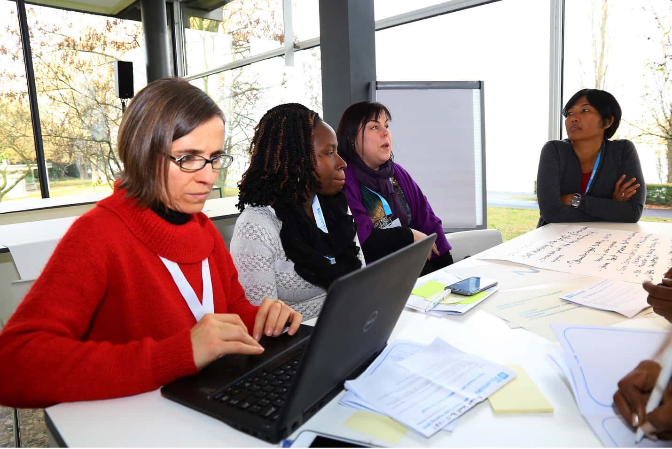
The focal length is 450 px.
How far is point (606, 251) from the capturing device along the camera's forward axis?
1.91 m

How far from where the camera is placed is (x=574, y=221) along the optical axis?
2621 mm

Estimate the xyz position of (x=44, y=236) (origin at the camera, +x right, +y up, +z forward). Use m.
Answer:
(-1.67, -0.07, 2.56)

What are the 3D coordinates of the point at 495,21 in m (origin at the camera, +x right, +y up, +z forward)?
(1.33, 1.70, 3.74)

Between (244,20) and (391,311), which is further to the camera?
(244,20)

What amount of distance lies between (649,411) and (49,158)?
7.02m

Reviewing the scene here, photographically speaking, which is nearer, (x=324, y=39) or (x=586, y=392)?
(x=586, y=392)

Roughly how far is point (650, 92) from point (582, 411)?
3.20 m

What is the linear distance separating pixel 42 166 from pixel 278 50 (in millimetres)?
3520

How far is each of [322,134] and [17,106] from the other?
5.84 m

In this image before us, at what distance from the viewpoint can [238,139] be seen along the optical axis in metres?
6.53

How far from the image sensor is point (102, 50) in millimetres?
6547

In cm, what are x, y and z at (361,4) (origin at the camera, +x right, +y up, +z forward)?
(21, 180, 367)

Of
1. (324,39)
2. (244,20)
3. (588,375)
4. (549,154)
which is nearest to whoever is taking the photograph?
(588,375)

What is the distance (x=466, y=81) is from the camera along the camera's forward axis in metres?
3.70

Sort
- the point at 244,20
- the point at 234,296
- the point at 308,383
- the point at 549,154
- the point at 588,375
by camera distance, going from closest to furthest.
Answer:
the point at 308,383
the point at 588,375
the point at 234,296
the point at 549,154
the point at 244,20

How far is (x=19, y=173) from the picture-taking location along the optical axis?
5.83 meters

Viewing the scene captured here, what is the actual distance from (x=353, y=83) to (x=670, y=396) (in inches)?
132

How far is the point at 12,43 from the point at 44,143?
127 cm

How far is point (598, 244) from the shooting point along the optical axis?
2027mm

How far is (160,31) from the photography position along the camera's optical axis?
6.75 m

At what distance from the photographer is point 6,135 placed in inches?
223
